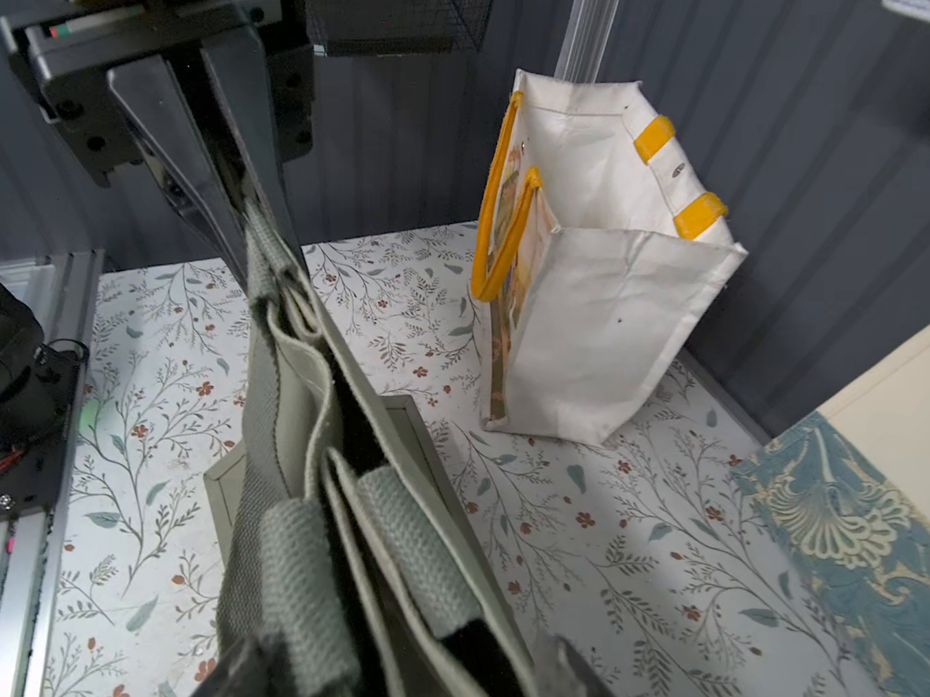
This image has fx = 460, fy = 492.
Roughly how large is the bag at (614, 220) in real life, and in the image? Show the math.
Physical size ≈ 38.3 cm
Edges: (584, 442), (633, 83)
Size in the image = sqrt((633 - 584)^2 + (442 - 83)^2) = 362 px
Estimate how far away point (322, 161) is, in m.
0.702
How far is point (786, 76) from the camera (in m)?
0.464
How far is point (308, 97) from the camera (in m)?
0.172
